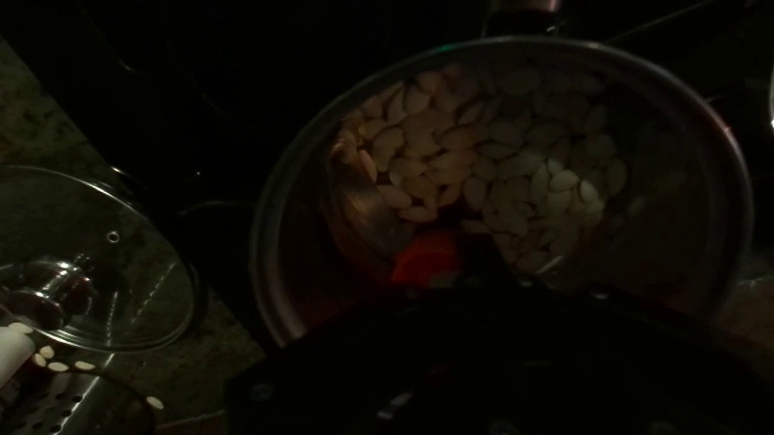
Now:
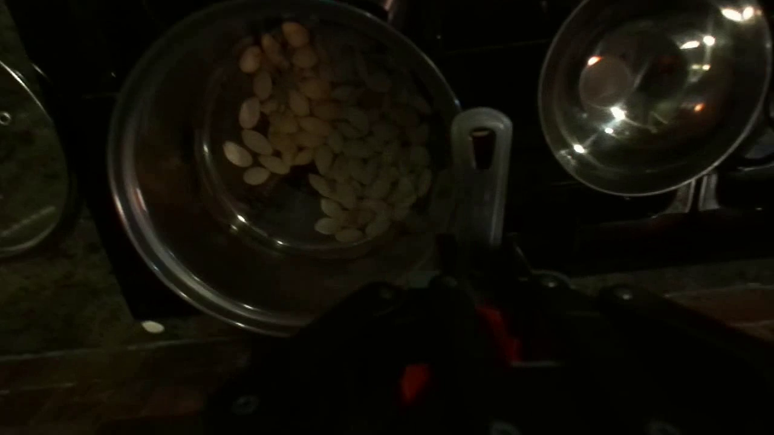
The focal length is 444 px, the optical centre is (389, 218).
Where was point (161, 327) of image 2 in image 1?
hidden
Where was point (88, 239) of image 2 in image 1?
[223, 314]
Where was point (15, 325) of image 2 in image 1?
[185, 394]
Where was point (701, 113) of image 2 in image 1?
out of view
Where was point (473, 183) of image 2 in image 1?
moved
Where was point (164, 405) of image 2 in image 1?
out of view
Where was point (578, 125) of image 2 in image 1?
out of view
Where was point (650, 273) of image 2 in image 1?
out of view
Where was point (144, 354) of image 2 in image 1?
hidden
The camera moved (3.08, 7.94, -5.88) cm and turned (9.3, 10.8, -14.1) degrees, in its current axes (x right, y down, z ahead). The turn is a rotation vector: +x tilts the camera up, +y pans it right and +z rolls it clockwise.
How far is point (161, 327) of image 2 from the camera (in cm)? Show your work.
In image 1: hidden, so can't triangulate
Depth ~ 44.3 cm
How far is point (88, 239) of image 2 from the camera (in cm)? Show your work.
In image 1: (223, 314)
Lens distortion: small
Corrected for the turn = (223, 314) rotated by (-9.3, -10.8, 14.1) degrees = (77, 344)
Disparity in y = 344 - 239 = 105 px
Pixels from centre = 344 - 218 = 126 px
Depth = (focal length * move down - pixels from centre * move ahead) / disparity = (444 * 7.94 - 126 * (-5.88)) / 105 = (3525.36 - (-740.88)) / 105 = 4266.24 / 105 = 40.6 cm
